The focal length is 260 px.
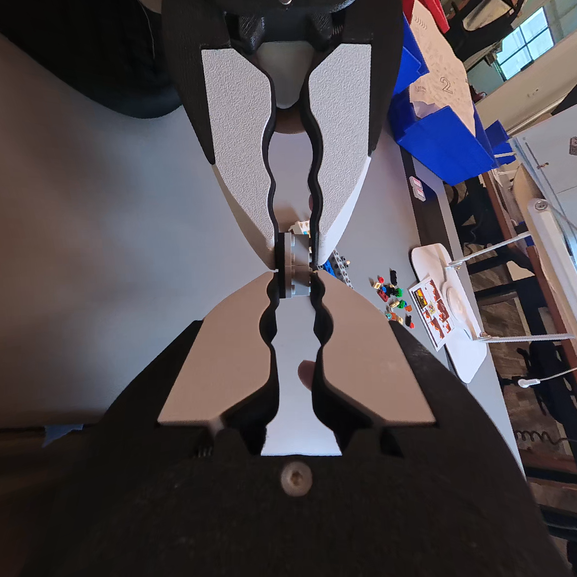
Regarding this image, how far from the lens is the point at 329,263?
0.860 ft

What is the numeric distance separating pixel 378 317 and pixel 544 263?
0.37m

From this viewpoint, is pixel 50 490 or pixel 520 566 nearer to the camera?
pixel 520 566

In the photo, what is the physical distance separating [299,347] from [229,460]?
0.18 meters

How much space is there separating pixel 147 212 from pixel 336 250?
0.18 meters

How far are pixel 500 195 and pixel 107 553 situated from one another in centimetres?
212.7

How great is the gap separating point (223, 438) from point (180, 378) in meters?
0.02

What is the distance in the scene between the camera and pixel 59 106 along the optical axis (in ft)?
0.57

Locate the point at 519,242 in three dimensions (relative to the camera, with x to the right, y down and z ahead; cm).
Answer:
(133.1, -26.4, 147.7)

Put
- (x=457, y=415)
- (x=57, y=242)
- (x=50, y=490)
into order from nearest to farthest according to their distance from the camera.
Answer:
(x=457, y=415) → (x=50, y=490) → (x=57, y=242)

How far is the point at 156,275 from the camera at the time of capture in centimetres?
17.8

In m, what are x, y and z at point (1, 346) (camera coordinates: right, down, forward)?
(-0.133, 0.027, 0.126)

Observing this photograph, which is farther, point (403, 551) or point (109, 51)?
point (109, 51)

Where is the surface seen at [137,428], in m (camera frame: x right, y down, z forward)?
(-0.035, 0.033, 0.062)

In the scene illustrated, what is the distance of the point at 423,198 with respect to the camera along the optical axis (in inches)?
20.56

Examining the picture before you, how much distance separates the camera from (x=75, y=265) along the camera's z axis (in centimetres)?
15.3

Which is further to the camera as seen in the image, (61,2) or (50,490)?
(61,2)

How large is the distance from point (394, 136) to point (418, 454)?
62.0 centimetres

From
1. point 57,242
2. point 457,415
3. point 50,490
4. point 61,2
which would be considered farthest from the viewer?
point 61,2

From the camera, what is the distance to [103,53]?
0.604 feet

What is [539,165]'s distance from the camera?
0.32 metres

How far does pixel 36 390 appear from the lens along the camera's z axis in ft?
0.42

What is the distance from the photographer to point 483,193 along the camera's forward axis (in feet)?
5.25
